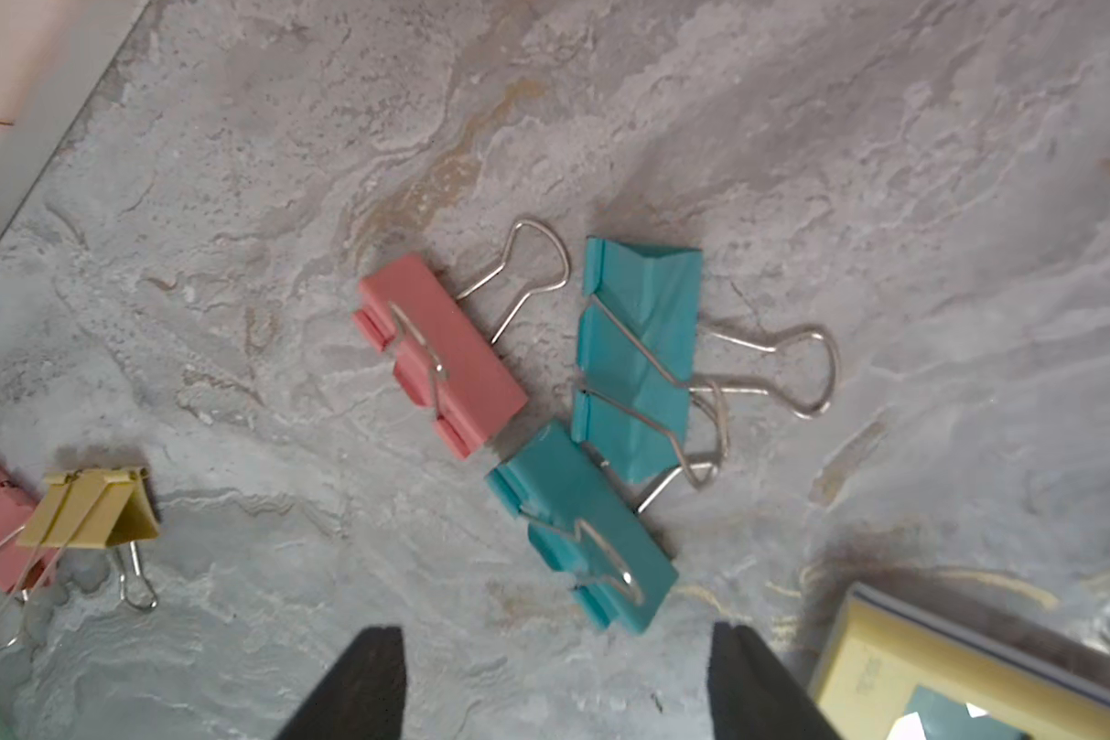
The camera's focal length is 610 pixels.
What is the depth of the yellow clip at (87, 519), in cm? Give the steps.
Physical span ≈ 3.0 cm
Opposite edges: (87, 469), (88, 547)
Span in the image = √((88 − 87)² + (547 − 469)²) = 78 px
Depth = focal length × physical span / span in the image = 610 × 3.0 / 78 = 23.5 cm
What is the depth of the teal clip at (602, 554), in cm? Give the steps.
Physical span ≈ 5.2 cm
Opposite edges: (522, 448), (651, 619)
Span in the image = √((651 − 522)² + (619 − 448)²) = 214 px
Depth = focal length × physical span / span in the image = 610 × 5.2 / 214 = 14.8 cm
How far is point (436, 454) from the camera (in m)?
0.186
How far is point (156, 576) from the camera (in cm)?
24.1
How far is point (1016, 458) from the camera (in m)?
0.134
